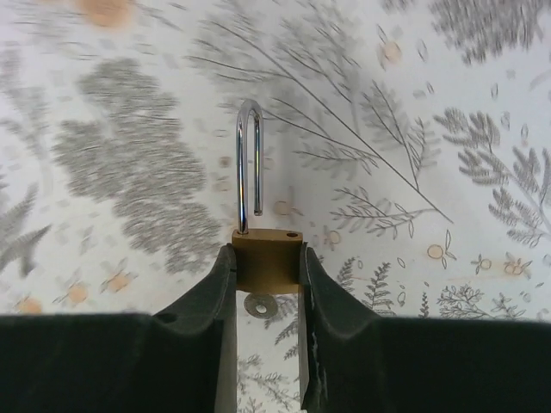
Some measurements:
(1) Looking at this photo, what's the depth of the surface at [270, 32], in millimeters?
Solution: 168
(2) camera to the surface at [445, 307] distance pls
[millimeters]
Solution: 194
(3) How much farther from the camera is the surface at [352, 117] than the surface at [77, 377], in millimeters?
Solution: 143
